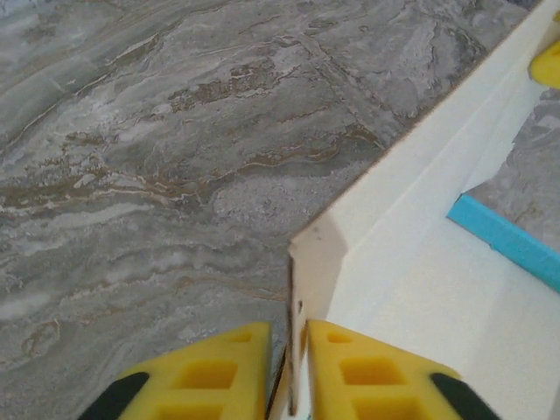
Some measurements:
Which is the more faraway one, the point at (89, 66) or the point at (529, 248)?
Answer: The point at (89, 66)
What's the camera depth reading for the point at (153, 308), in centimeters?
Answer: Roughly 22.0cm
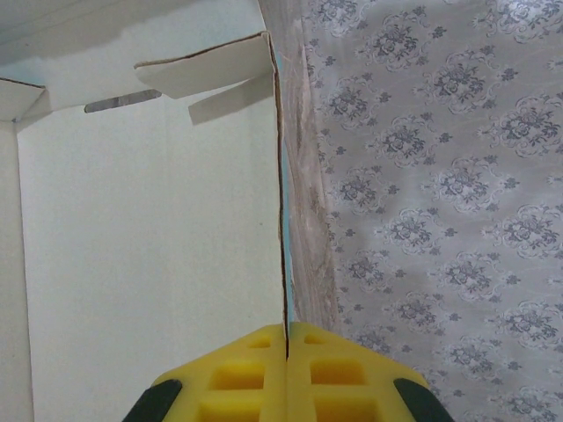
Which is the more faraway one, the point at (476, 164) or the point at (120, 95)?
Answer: The point at (476, 164)
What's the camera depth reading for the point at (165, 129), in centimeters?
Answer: Roughly 14.3cm
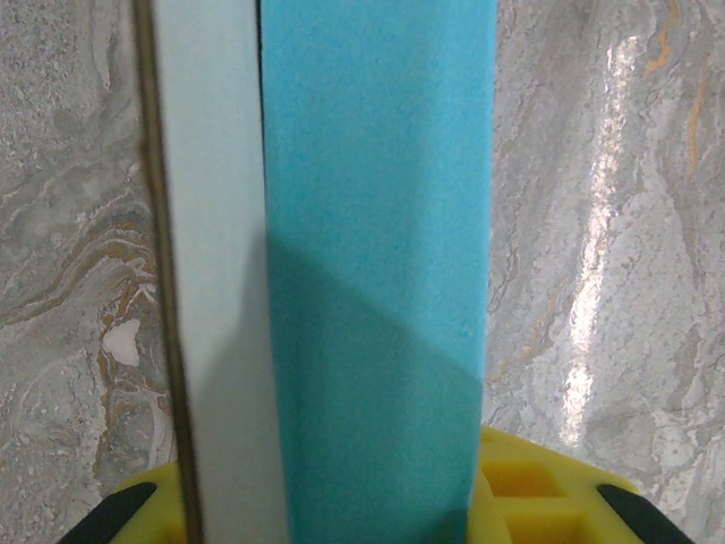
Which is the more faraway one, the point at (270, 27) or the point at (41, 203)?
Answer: The point at (41, 203)
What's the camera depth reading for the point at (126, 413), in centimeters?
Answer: Roughly 20.2cm
